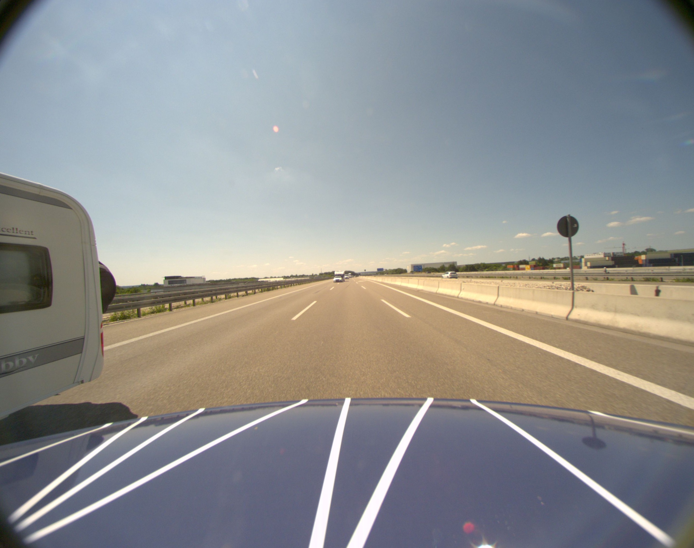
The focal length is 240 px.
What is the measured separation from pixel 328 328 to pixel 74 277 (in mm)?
5749

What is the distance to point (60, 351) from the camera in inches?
98.8

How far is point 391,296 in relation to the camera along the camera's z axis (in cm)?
1695

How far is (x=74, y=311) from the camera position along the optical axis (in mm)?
2645

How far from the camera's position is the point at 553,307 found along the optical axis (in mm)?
7625

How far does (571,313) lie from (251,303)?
51.8 ft

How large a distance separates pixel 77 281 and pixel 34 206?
2.66ft

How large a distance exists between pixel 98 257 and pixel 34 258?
63 cm

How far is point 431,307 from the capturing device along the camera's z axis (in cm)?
1120

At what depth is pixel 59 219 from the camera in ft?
8.34

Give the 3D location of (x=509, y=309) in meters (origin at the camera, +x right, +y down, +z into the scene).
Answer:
(6.27, 1.28, 9.46)

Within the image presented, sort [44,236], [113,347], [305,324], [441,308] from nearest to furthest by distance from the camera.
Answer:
[44,236] < [113,347] < [305,324] < [441,308]

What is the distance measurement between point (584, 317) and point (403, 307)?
6.48 m

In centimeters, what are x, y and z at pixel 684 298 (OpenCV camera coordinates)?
(881, 56, 638)

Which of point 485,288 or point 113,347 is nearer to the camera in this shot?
point 113,347

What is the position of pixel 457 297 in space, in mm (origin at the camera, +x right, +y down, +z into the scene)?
(6302, 1204, 14033)

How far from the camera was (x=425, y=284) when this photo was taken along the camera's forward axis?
2073cm

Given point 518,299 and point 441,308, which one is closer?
point 518,299

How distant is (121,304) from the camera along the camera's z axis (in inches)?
133

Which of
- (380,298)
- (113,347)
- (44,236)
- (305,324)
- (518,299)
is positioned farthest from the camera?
(380,298)

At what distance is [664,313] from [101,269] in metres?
9.63

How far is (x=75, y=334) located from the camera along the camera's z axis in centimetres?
266

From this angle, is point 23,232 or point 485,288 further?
point 485,288
